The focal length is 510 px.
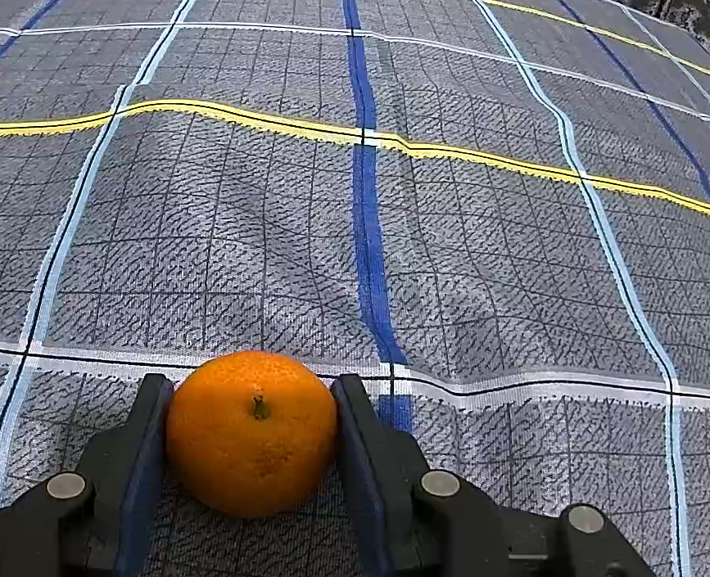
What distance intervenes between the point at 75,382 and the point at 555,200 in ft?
0.613

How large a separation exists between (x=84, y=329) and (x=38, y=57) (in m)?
0.189

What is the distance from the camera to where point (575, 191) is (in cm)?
20.3

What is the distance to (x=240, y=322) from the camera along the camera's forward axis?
13.9 cm

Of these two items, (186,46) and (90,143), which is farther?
(186,46)

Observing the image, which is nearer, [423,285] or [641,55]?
[423,285]

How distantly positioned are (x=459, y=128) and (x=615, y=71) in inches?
7.32

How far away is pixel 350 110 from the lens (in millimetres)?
210

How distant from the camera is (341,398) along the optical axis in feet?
0.358

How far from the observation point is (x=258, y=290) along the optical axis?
14.7cm

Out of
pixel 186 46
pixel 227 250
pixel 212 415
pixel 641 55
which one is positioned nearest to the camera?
pixel 212 415

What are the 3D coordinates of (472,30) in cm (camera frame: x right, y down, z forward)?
(8.4, -16.4, 29.2)

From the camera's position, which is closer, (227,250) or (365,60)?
(227,250)

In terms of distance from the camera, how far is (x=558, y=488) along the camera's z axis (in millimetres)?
124

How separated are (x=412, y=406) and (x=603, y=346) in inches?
2.91

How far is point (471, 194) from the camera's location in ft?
0.619

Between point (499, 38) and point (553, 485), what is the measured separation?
0.903ft

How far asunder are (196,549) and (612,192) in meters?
0.214

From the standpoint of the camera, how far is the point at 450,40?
0.903 feet

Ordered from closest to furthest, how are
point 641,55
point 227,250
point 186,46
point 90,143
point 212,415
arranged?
point 212,415 → point 227,250 → point 90,143 → point 186,46 → point 641,55

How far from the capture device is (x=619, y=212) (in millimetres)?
201

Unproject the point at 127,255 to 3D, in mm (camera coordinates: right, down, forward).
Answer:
(-71, -10, 147)

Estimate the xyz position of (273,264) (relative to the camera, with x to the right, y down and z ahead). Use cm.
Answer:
(-2.5, -0.7, 15.3)
